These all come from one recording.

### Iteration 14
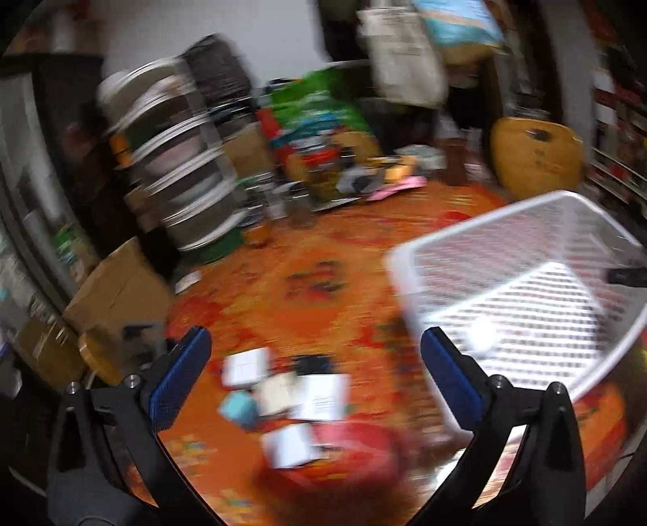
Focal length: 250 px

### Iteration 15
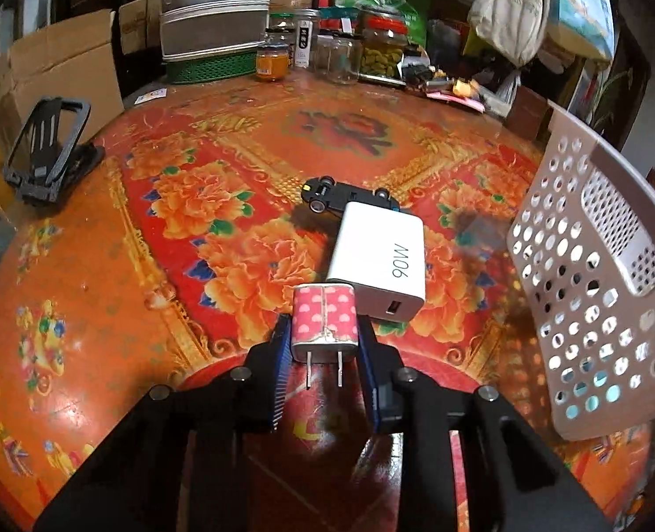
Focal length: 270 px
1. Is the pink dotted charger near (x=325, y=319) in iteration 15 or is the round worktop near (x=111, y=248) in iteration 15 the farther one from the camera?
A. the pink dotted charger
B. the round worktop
B
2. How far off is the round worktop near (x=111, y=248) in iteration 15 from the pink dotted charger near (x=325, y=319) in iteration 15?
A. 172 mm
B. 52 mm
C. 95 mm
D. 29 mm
A
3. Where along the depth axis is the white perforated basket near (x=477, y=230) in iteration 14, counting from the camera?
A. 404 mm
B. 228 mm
B
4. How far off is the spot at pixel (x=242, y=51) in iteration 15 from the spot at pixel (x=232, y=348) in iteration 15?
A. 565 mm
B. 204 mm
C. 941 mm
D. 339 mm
A
